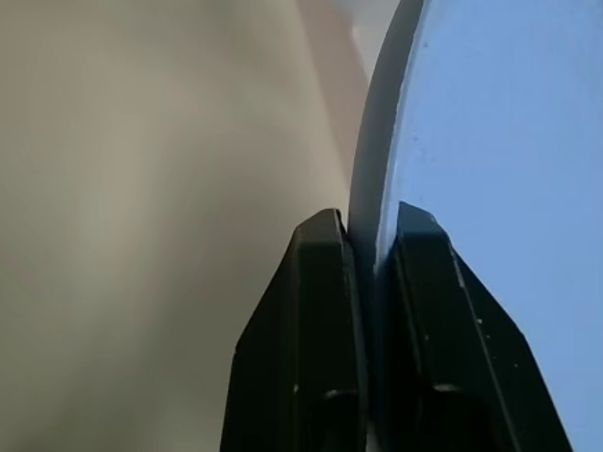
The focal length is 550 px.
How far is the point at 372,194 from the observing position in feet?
0.259

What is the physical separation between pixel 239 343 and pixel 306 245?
1.6 cm

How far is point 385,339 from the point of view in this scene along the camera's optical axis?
0.074m

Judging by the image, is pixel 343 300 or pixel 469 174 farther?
pixel 469 174

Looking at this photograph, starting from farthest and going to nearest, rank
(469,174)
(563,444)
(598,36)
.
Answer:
(598,36) → (469,174) → (563,444)

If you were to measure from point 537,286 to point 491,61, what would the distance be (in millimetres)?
62

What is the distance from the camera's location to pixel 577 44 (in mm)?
159

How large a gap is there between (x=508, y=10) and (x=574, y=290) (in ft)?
0.277

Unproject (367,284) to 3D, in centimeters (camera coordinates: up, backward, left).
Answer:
(-0.8, -7.7, -0.9)

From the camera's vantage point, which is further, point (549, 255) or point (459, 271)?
point (549, 255)

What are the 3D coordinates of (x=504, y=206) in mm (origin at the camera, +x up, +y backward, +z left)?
(5, -138, -51)

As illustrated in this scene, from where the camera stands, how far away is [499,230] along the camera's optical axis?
13.7cm

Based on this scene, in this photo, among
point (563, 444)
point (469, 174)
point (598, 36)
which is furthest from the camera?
point (598, 36)

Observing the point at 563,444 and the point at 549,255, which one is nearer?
the point at 563,444

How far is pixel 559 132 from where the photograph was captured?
0.155 m

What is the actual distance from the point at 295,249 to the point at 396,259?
0.014 metres

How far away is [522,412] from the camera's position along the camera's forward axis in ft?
0.203

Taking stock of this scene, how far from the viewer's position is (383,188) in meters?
0.076

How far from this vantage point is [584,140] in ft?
0.540

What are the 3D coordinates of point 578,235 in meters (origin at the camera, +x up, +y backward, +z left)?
(-0.003, -0.164, -0.084)

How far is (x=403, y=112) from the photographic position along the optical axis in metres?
0.076
